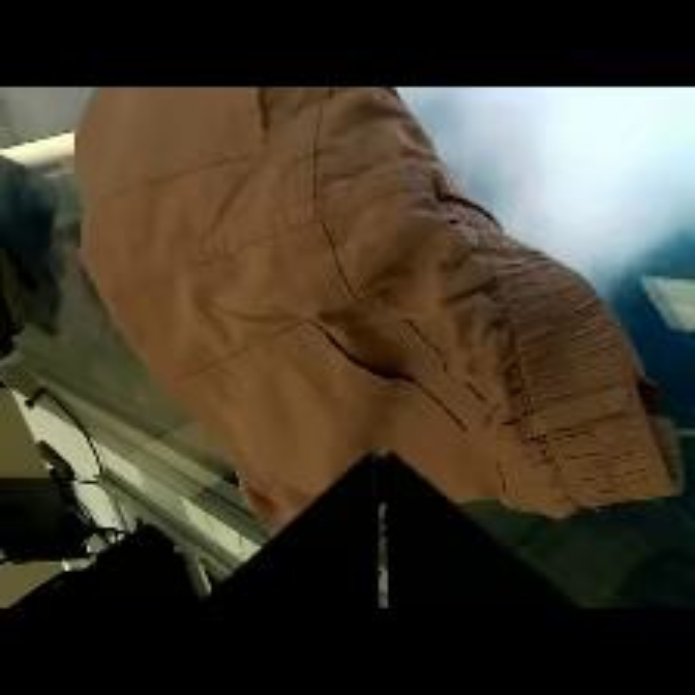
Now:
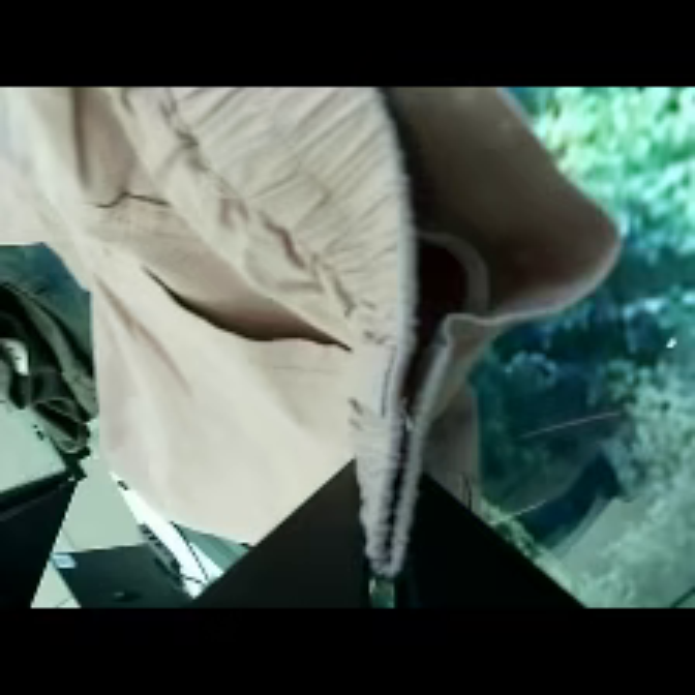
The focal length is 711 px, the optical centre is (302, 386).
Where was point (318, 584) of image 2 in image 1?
on the gripper
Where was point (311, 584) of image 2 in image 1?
on the gripper
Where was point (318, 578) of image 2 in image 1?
on the gripper
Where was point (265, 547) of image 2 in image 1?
on the gripper
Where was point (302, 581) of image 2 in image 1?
on the gripper
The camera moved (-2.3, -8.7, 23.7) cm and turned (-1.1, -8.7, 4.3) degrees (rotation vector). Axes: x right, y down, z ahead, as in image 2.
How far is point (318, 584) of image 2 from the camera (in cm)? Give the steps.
Match in image 1: it moves with the camera, so can't triangulate
Estimated depth ~ 10.4 cm
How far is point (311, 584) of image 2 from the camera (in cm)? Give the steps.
Match in image 1: it moves with the camera, so can't triangulate
Estimated depth ~ 10.4 cm
